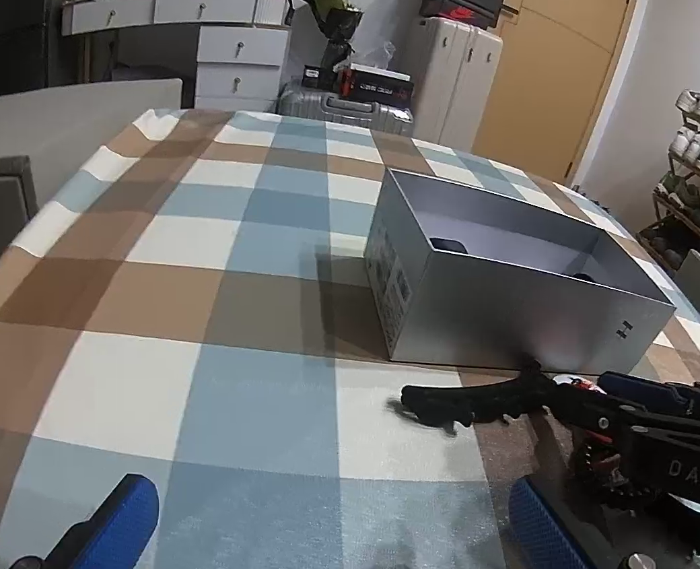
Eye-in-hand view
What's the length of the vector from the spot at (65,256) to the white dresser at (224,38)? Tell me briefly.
About 1509 mm apart.
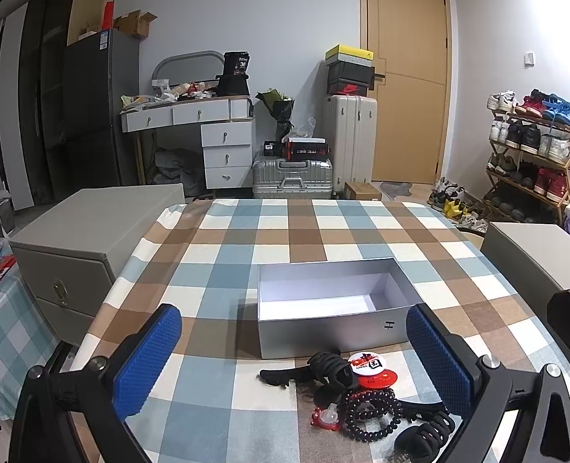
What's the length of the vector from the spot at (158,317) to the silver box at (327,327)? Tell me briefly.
About 197 mm apart.
